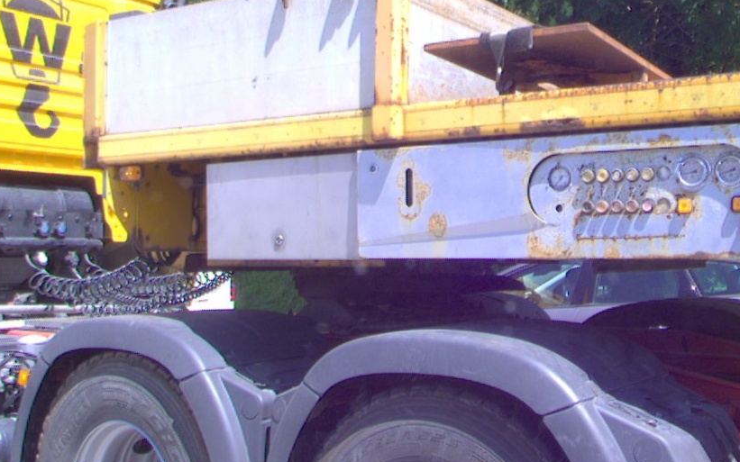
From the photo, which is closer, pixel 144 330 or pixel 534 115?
pixel 534 115

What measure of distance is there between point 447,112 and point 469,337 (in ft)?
5.37

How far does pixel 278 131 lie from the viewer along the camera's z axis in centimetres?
267

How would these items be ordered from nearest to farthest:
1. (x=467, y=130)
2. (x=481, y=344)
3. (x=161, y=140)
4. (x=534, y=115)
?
(x=534, y=115) < (x=467, y=130) < (x=161, y=140) < (x=481, y=344)

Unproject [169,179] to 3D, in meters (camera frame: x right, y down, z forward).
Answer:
(-0.72, -0.18, 3.37)

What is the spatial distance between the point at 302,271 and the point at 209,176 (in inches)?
20.3

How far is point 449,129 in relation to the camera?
231 cm

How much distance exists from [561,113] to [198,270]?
1.91 meters

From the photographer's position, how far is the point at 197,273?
12.4ft

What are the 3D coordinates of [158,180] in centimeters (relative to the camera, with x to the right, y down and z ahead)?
(-76, -18, 338)

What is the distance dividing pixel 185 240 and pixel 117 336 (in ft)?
3.94

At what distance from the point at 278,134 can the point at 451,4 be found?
626 millimetres

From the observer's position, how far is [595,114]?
6.80ft

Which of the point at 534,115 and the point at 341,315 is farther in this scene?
the point at 341,315

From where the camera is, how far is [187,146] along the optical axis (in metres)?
2.90

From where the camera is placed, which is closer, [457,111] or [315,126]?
[457,111]

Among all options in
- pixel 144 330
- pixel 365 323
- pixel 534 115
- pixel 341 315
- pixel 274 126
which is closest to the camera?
pixel 534 115

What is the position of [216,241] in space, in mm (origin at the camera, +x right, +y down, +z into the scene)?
(-593, 40, 3606)

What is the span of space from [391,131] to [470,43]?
389mm

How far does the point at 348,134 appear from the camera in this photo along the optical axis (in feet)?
8.18

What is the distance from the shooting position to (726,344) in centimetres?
352

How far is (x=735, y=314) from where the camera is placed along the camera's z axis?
12.1 feet

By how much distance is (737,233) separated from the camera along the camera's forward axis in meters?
2.10
